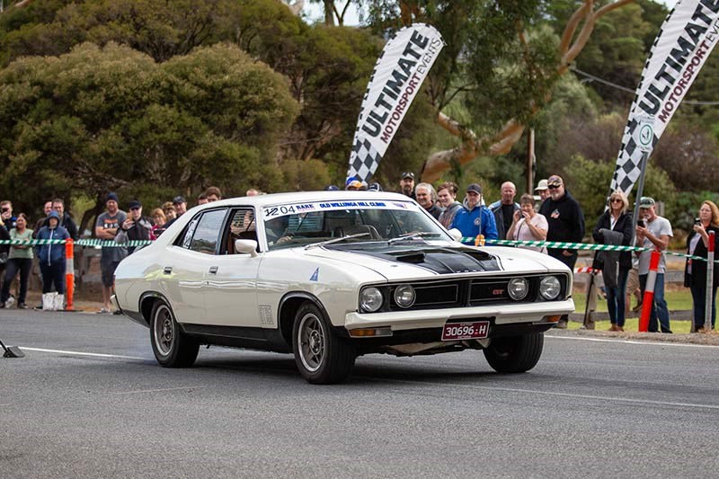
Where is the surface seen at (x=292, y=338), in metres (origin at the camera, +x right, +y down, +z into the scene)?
(-0.54, 0.79, 10.41)

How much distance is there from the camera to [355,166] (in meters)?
24.6

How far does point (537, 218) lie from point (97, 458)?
34.3 ft

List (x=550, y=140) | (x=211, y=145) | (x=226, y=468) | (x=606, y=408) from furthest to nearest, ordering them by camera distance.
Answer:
(x=550, y=140), (x=211, y=145), (x=606, y=408), (x=226, y=468)

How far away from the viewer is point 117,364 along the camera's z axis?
12.8 meters

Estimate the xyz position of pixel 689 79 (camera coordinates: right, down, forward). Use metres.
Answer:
(4.89, -2.37, 19.28)

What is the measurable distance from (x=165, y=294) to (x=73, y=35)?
23.2 meters

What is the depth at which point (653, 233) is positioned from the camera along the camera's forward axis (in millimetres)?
16688

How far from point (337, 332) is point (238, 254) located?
1.79 meters

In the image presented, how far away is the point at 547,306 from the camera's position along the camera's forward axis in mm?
10234

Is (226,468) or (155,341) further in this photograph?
(155,341)

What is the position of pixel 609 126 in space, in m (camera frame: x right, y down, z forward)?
(12.22, -5.53, 63.62)

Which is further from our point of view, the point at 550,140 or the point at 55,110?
the point at 550,140

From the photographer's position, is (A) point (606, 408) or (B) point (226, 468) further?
(A) point (606, 408)

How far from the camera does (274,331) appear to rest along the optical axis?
34.6 feet

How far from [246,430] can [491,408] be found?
5.59 ft

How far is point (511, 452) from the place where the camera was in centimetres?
711

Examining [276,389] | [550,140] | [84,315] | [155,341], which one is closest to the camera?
[276,389]

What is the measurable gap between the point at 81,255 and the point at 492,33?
1526cm

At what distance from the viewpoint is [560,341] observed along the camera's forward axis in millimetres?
14445

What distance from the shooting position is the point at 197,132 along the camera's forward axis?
29641 mm

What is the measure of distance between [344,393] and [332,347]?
379mm

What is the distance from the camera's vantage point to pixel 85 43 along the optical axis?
31.6 m
